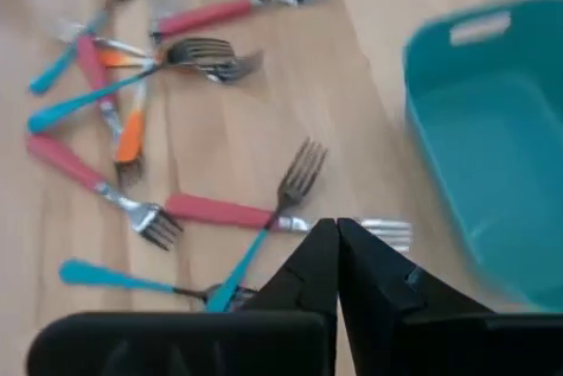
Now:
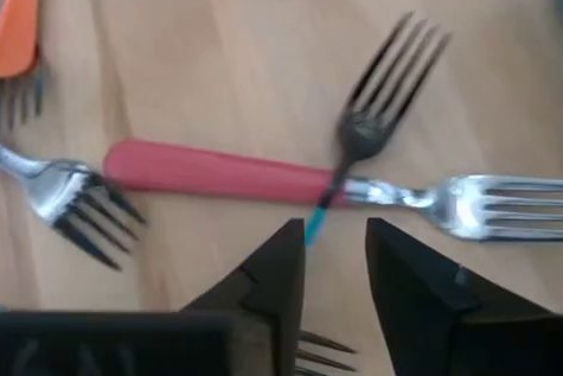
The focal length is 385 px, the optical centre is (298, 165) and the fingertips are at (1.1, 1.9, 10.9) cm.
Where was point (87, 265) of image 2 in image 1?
[154, 252]
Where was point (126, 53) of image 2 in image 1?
[181, 151]
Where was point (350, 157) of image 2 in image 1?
[282, 205]
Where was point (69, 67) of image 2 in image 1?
[154, 158]
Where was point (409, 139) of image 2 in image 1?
[317, 195]
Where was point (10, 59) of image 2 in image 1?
[127, 154]
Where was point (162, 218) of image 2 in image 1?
[191, 231]
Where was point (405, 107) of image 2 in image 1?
[312, 181]
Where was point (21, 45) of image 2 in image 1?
[133, 147]
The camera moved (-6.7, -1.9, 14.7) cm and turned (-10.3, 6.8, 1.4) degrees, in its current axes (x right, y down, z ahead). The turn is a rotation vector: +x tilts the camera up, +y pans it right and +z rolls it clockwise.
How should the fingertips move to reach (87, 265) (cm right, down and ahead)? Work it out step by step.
Same point in image 1: (154, 252)
Lens distortion: small
Without the rotation = (154, 252) rotated by (10.3, -6.8, -1.4) degrees = (105, 188)
Shift in y = 188 - 265 = -77 px
Pixels from centre = 188 - 165 = 23 px
Depth = (focal length * move down - pixels from centre * move ahead) / shift = (385 * (-1.9) - 23 * 14.7) / (-77) = (-731.5 - 338.1) / (-77) = -1069.6 / (-77) = 13.9 cm
Right of the camera = (x - centre x) * depth / focal length = (87 - 298) * 13.9 / 385 = -7.6 cm
Down from the camera = (y - centre y) * depth / focal length = (265 - 165) * 13.9 / 385 = 3.6 cm
From the fingertips = (right, down, depth) - fingertips = (-7.6, 3.6, 13.9) - (1.1, 1.9, 10.9) = (-8.7, 1.7, 3.0) cm
If I closed now, would that point be between the fingertips? no
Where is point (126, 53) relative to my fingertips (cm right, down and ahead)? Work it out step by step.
Same point in image 1: (181, 151)
Lens distortion: small
Without the rotation = (181, 151) rotated by (10.3, -6.8, -1.4) degrees = (124, 82)
Shift in y = 82 - 53 = 29 px
Pixels from centre = 82 - 165 = -83 px
Depth = (focal length * move down - pixels from centre * move ahead) / shift = (385 * (-1.9) - (-83) * 14.7) / 29 = (-731.5 - (-1220.1)) / 29 = 488.6 / 29 = 16.8 cm
Right of the camera = (x - centre x) * depth / focal length = (126 - 298) * 16.8 / 385 = -7.5 cm
Down from the camera = (y - centre y) * depth / focal length = (53 - 165) * 16.8 / 385 = -4.9 cm
From the fingertips = (right, down, depth) - fingertips = (-7.5, -4.9, 16.8) - (1.1, 1.9, 10.9) = (-8.6, -6.8, 5.9) cm
If I closed now, would that point be between the fingertips? no
